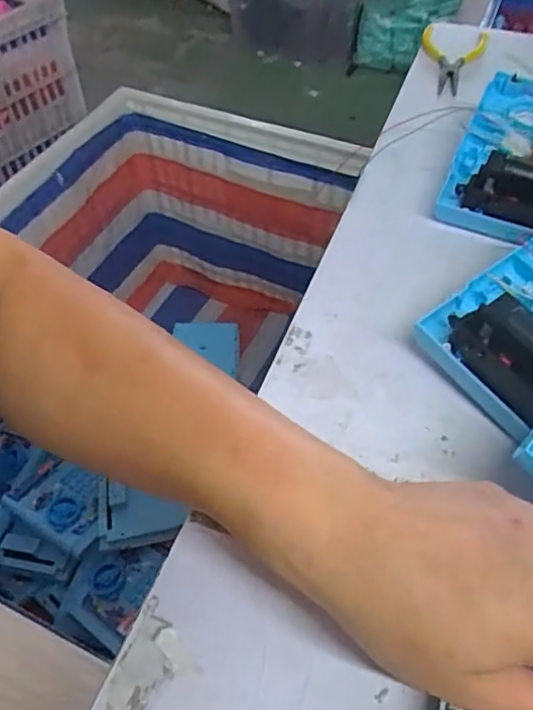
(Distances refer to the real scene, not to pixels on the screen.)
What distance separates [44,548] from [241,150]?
0.721 m

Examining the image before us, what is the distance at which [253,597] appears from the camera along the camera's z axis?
29.0cm

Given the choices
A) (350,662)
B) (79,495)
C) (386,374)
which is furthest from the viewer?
(79,495)

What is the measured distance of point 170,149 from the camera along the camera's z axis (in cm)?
111.7

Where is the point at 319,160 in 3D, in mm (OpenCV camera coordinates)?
(88, -319, 987)

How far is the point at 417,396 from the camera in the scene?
355mm

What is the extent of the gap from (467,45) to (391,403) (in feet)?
1.535

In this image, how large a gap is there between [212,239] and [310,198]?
27.1 centimetres

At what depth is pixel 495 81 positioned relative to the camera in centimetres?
50.8

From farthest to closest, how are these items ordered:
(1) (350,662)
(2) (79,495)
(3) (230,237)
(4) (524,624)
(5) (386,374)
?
(3) (230,237)
(2) (79,495)
(5) (386,374)
(1) (350,662)
(4) (524,624)

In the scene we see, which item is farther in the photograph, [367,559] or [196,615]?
[196,615]

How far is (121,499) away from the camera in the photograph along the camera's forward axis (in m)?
0.867

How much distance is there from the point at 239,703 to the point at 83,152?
1024mm

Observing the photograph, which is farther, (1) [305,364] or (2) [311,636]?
(1) [305,364]

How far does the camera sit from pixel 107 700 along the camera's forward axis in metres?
0.263

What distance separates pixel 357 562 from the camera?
0.701 feet

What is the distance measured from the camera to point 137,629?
0.922 feet

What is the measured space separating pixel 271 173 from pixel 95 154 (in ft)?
1.067

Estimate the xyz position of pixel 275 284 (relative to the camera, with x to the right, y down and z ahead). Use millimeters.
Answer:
(19, -146, 1247)

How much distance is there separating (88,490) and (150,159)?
0.634 meters

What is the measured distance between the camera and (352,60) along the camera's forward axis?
1852 mm

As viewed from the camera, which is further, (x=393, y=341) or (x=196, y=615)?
(x=393, y=341)

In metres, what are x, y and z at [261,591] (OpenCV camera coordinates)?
(-0.002, 0.116, 0.292)
